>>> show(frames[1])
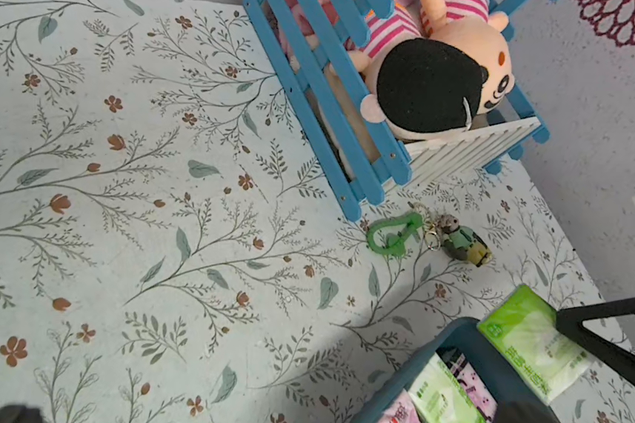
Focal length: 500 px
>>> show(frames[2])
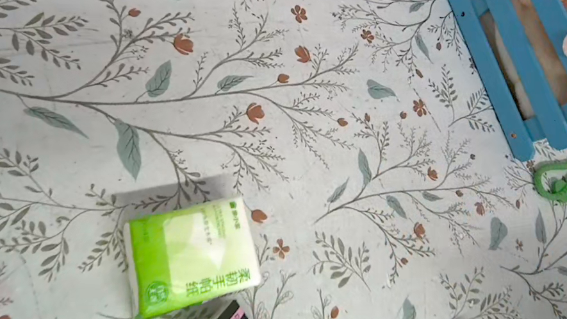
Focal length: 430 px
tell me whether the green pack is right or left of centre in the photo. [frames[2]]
Left
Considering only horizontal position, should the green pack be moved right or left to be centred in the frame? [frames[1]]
Left
